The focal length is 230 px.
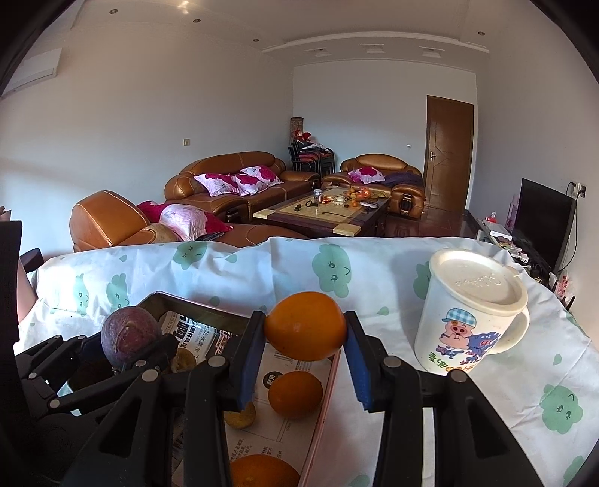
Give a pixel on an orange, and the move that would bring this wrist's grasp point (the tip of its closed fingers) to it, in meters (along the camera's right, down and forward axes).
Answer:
[305, 326], offset (0.000, -0.006, -0.031)

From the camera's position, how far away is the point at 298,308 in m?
0.103

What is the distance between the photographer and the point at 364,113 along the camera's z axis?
349.7 cm

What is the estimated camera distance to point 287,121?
155.45 inches

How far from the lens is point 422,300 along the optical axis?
9.34 inches

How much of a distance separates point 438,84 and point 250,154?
11.668ft

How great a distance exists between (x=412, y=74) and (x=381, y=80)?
610mm

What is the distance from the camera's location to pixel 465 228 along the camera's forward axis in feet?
9.498

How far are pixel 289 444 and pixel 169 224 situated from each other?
4.331 ft

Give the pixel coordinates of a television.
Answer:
(542, 217)

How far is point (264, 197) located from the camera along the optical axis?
246.1 centimetres

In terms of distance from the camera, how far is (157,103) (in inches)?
69.62

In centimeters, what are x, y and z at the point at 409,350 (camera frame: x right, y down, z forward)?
(10.9, 9.3, 20.3)

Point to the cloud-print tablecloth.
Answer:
(337, 269)

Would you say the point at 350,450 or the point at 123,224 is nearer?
the point at 350,450

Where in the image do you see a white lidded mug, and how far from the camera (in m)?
[472, 314], 0.125 m

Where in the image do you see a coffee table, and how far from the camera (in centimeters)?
[325, 213], 164.4 centimeters

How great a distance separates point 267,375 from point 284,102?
186.53 inches

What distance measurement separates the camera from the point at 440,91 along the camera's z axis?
2707 mm

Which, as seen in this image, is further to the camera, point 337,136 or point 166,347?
point 337,136

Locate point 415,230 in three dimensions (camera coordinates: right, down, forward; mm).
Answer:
(1469, -355, 2714)

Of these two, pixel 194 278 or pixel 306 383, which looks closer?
pixel 306 383
